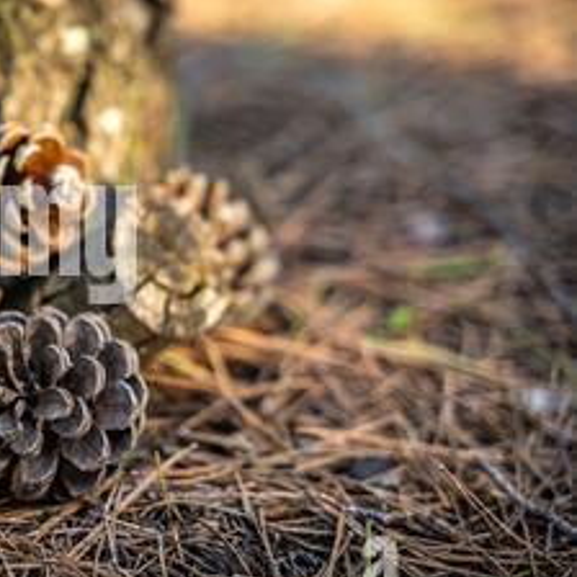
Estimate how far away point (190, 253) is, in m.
0.69
